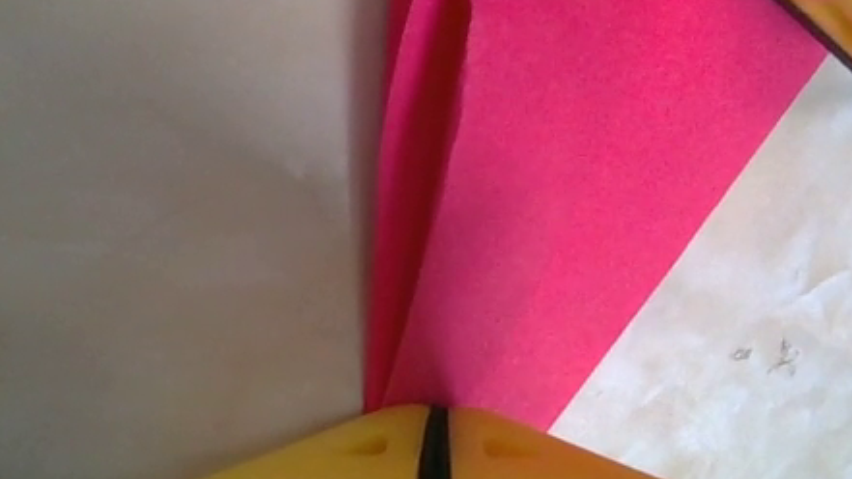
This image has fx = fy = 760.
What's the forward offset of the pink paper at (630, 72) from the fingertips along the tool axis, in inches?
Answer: The pink paper at (630, 72) is 0.7 in ahead.
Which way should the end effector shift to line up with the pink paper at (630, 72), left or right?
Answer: I'd say right.
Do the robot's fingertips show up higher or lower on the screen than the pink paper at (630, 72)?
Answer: The robot's fingertips are lower in the image.
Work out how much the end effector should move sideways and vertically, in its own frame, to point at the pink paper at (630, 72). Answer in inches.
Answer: It's 0.9 in right and 1.7 in up.
